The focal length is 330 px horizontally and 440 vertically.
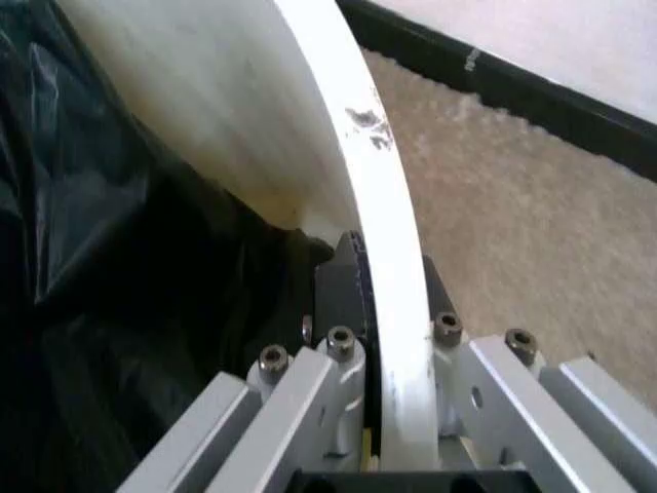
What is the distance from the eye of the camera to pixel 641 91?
0.295 meters

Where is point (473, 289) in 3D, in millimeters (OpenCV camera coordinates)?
(162, 33, 362)

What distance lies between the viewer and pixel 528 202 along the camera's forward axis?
366 mm

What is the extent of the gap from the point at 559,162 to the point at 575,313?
0.408ft

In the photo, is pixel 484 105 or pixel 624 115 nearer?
pixel 624 115

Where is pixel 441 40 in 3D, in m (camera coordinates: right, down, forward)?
(0.125, -0.168, 0.356)

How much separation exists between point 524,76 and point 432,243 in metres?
0.158

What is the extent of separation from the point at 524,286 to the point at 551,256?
0.039m

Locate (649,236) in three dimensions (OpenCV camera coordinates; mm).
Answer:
(337, -10, 343)

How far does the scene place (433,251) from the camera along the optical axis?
37.4cm

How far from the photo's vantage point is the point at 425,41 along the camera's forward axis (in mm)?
364

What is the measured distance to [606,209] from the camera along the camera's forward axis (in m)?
0.353

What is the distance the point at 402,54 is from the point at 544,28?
0.483 ft

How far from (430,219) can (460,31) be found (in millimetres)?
149

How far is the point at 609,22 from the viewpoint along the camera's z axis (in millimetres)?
262

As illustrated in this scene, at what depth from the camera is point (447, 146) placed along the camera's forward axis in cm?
38.7

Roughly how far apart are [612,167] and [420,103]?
0.696ft

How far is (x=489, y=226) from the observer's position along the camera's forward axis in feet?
1.210

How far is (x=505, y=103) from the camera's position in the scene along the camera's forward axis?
14.64 inches
